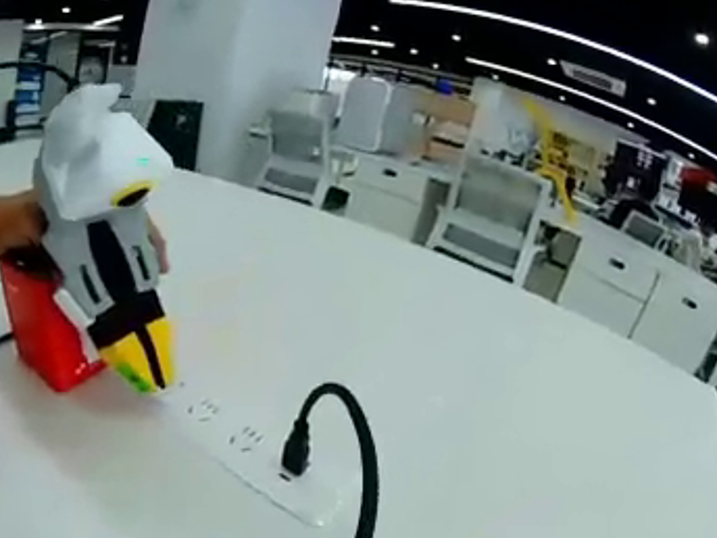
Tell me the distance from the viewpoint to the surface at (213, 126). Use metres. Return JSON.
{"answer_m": 2.71}
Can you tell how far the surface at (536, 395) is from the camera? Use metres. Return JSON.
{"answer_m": 0.43}
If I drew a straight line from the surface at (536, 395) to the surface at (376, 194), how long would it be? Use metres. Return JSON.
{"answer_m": 1.89}
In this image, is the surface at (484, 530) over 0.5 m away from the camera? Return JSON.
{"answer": false}
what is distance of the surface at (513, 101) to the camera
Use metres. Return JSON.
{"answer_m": 4.82}
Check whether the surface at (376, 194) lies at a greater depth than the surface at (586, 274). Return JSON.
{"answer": true}
